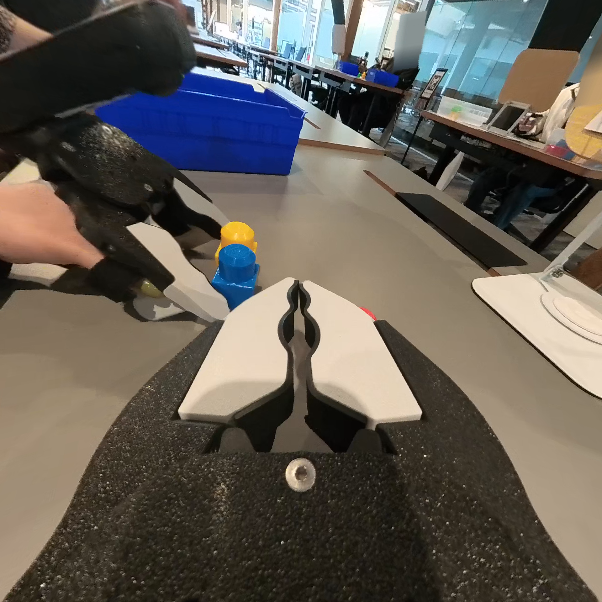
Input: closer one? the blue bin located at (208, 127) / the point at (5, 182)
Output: The point at (5, 182)
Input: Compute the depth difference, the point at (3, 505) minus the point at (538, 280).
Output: -0.251 meters
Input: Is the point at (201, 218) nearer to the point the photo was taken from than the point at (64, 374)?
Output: No
